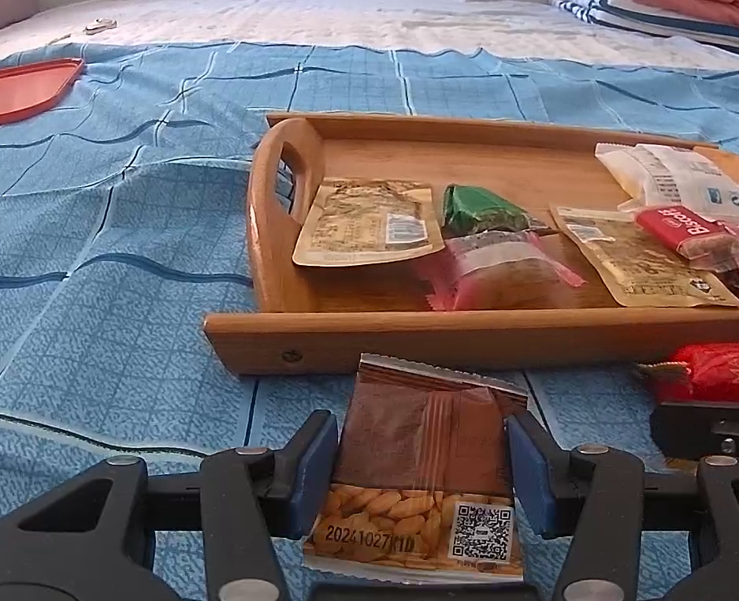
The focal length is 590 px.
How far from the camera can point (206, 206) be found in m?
0.325

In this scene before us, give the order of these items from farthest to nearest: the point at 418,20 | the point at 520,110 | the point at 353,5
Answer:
1. the point at 353,5
2. the point at 418,20
3. the point at 520,110

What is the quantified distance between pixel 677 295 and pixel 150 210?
278mm

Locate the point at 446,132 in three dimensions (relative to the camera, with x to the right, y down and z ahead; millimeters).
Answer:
(55, -124, 420)

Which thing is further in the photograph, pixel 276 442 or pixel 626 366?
pixel 626 366

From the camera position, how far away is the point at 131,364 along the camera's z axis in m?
0.219

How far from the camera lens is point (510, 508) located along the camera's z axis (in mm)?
133

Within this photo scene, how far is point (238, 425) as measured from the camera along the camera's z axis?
20.0 cm

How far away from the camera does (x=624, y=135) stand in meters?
0.427

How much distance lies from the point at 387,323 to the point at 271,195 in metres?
0.099

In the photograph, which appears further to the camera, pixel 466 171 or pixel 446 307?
pixel 466 171

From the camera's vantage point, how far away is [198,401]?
0.206 meters

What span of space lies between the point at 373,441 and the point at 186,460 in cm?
7.1

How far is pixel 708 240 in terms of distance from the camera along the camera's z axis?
0.267 metres

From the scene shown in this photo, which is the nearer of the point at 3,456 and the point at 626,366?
the point at 3,456

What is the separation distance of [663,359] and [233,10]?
1143 mm

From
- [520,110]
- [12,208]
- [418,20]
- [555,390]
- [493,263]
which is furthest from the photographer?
[418,20]

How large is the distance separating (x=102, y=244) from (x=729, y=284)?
0.323 m

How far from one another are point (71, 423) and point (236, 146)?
0.251 m

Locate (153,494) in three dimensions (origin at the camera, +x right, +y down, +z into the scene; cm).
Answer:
(-3.7, 3.3, 9.2)

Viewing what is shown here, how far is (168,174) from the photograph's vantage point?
32.5 centimetres

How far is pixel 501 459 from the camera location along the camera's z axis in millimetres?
142

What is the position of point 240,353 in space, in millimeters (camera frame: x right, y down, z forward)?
(-48, 20, 214)
